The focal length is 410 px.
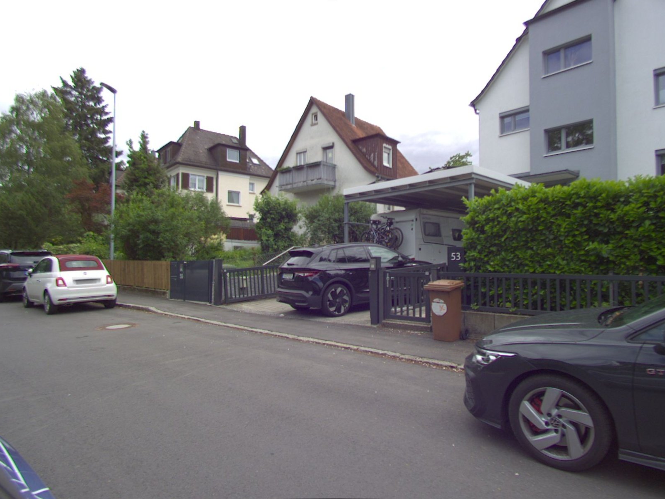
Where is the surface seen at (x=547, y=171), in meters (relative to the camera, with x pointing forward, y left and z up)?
(16.03, -8.35, 2.96)

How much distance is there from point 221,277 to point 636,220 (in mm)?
9360

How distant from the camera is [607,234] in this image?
5.92 m

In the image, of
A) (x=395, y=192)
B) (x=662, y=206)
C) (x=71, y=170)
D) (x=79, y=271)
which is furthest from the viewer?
(x=71, y=170)

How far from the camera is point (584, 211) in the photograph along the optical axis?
5772mm

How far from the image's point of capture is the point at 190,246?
16.4 metres

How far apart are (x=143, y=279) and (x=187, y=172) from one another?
68.5 feet

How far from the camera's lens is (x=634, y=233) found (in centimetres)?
554

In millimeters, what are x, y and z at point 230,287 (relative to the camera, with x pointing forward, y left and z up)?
(11770, 2907, -1037)

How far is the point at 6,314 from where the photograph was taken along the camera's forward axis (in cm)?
1102

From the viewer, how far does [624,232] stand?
5.71 metres

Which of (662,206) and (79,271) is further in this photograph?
(79,271)

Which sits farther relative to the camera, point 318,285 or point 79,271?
point 79,271

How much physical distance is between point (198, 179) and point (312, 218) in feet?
63.3

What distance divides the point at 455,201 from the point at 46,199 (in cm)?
2694

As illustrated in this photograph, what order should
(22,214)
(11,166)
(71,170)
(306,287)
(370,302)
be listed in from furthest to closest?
1. (71,170)
2. (11,166)
3. (22,214)
4. (370,302)
5. (306,287)

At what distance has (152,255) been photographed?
48.5 feet

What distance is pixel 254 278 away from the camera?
1496cm

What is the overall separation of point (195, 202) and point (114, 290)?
8949 mm

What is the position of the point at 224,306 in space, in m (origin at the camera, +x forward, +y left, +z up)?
(11.59, 3.01, -1.53)

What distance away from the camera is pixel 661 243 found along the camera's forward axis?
207 inches

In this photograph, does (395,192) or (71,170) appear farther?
(71,170)

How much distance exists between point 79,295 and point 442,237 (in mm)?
11107
